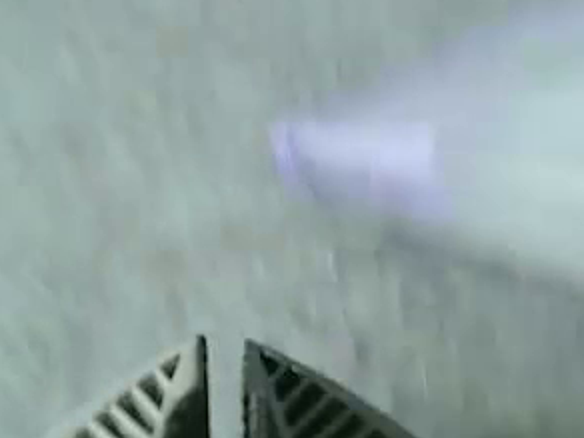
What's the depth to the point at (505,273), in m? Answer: Around 0.273 m.
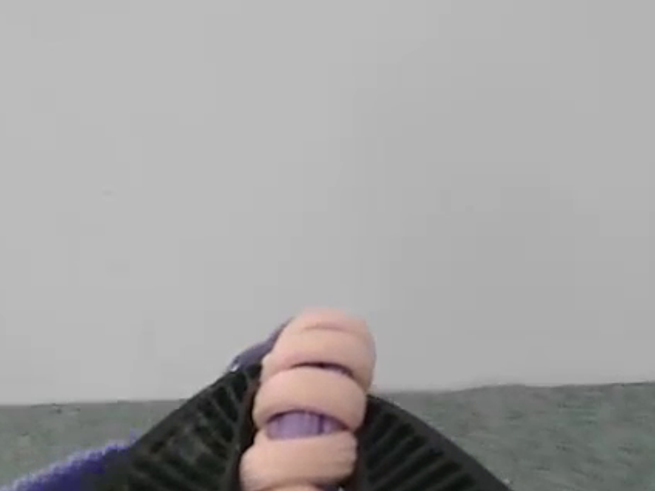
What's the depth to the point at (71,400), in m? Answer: Around 0.525 m.
